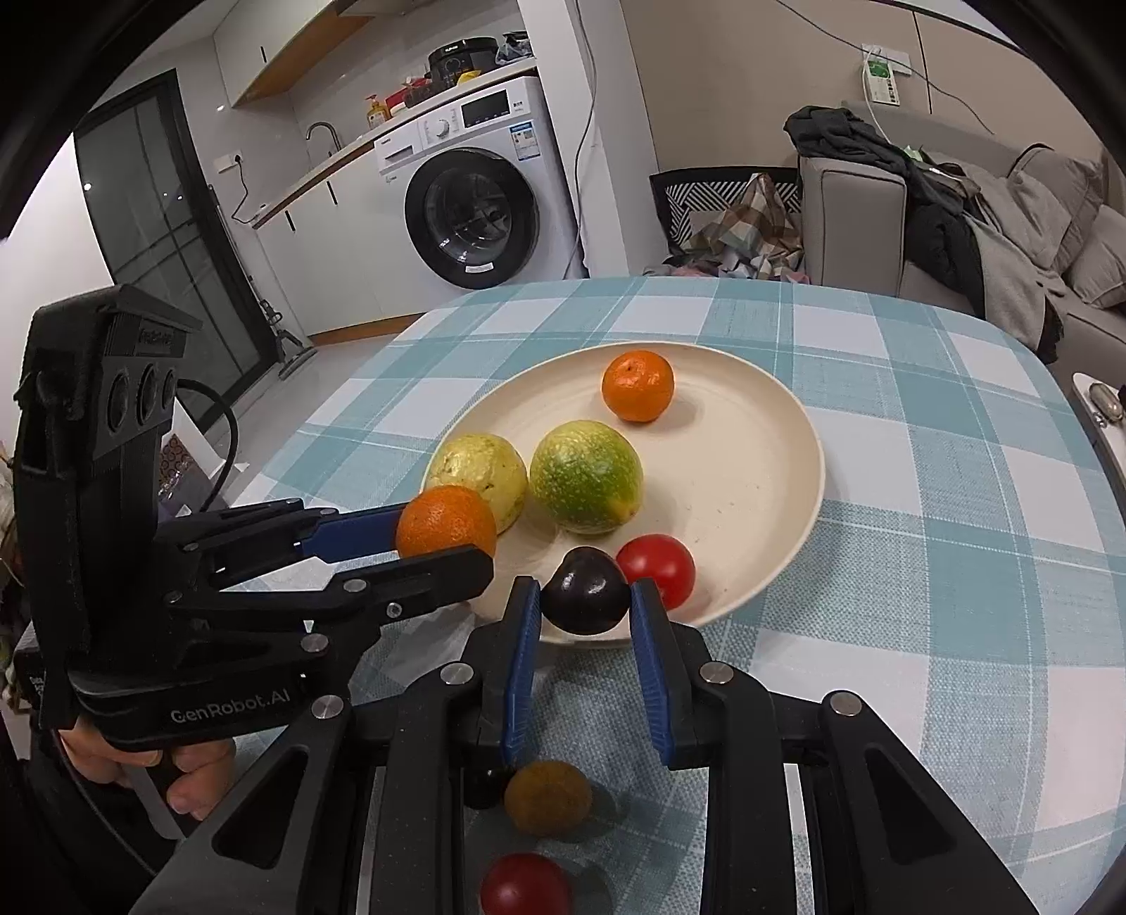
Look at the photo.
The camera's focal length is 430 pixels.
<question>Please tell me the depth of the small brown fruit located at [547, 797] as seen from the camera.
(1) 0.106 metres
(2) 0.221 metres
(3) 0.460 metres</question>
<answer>(1)</answer>
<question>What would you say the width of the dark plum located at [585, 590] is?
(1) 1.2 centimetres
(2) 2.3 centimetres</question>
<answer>(2)</answer>
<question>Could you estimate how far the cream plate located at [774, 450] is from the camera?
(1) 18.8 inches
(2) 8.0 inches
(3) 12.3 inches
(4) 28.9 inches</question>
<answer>(2)</answer>
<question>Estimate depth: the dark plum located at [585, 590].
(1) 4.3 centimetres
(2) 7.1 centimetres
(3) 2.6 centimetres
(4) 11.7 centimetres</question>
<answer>(4)</answer>
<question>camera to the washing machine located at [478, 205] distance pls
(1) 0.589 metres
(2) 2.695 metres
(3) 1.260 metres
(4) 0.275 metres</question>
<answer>(3)</answer>
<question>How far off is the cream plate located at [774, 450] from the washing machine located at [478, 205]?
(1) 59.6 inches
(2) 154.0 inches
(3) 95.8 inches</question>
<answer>(1)</answer>
